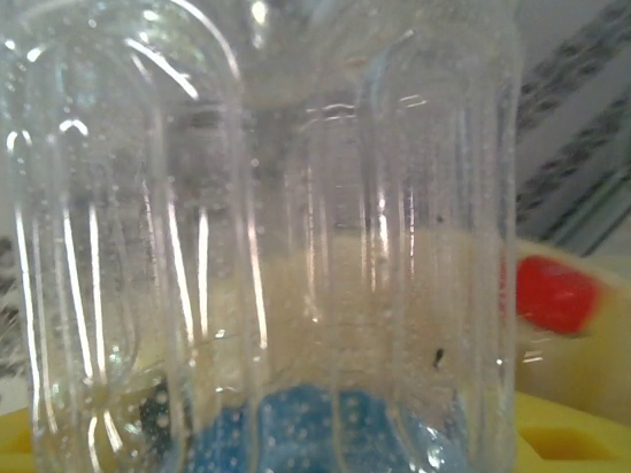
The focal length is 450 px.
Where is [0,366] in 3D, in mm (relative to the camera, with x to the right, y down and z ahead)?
(-147, 61, 205)

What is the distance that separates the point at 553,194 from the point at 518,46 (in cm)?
24.3

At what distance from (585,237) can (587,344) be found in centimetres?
41.5

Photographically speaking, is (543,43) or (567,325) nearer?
(567,325)

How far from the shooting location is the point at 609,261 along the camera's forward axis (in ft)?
1.596

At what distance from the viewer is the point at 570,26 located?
1.171ft

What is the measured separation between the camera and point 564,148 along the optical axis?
1.550 ft

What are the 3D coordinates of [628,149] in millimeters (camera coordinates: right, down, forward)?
(395, -110, 573)

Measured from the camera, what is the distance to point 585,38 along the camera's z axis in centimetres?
38.0

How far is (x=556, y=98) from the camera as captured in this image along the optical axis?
40.4 centimetres

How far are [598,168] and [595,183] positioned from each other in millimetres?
25

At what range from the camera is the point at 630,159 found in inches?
22.83

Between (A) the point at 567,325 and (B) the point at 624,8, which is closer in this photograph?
(A) the point at 567,325

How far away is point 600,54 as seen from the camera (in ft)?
1.350

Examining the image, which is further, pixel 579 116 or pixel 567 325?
pixel 579 116

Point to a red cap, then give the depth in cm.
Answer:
(552,294), 16.8 cm

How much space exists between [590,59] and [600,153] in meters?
0.176

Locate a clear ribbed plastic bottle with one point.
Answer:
(267,227)

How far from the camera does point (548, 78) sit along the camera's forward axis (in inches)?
14.87
